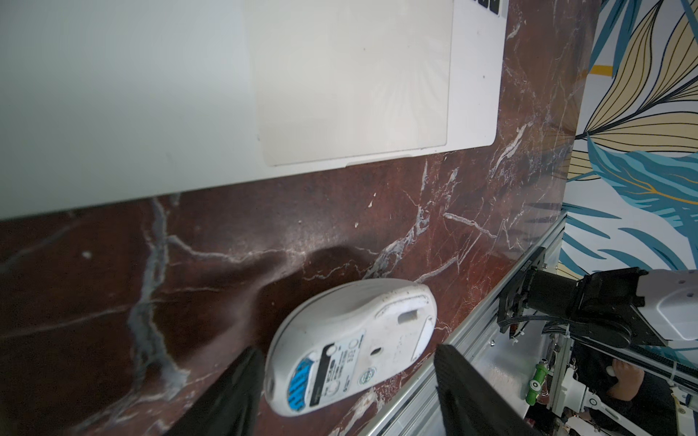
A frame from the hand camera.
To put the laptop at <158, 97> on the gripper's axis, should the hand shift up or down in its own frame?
Up.

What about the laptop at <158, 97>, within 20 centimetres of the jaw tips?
Yep.

